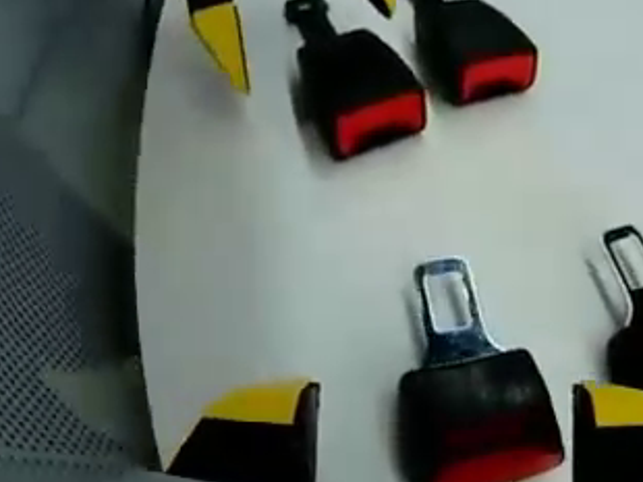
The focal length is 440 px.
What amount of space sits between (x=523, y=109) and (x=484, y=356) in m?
0.142

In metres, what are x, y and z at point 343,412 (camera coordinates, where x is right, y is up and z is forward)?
(0.006, -0.066, 0.162)

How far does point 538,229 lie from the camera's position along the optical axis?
0.591 ft

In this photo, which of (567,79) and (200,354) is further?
(567,79)

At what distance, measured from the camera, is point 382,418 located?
0.518ft

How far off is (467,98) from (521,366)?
144 mm

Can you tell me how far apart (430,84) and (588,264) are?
0.434 feet

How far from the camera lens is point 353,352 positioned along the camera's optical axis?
6.77 inches

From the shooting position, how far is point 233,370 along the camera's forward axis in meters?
0.177

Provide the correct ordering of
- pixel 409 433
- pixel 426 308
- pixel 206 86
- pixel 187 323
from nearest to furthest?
pixel 409 433 < pixel 426 308 < pixel 187 323 < pixel 206 86

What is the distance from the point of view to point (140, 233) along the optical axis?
0.217m

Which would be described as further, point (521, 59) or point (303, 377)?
point (521, 59)

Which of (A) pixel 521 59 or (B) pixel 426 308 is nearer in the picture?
(B) pixel 426 308

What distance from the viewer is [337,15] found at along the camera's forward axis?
277 millimetres

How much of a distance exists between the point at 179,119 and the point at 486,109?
180 millimetres

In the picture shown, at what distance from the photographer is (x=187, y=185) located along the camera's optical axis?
0.225 metres

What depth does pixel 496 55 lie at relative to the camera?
197mm

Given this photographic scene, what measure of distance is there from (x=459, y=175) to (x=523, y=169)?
0.108 feet

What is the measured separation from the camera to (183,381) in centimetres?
17.8

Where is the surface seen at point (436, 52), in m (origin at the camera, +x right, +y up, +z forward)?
(0.061, 0.102, 0.218)

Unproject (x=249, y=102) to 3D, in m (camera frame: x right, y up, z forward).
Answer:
(-0.044, 0.078, 0.247)

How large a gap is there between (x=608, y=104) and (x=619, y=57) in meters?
0.053

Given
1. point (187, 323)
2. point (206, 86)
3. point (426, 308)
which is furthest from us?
point (206, 86)
